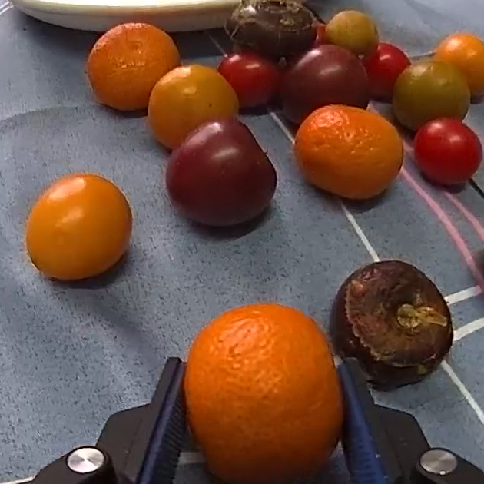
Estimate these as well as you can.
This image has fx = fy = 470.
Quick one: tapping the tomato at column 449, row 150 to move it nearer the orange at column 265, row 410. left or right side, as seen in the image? right
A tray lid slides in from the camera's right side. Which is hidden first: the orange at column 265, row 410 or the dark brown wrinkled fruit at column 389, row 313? the dark brown wrinkled fruit
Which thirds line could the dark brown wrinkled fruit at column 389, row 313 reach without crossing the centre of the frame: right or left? right
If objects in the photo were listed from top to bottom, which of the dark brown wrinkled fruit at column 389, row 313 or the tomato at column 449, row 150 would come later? the dark brown wrinkled fruit
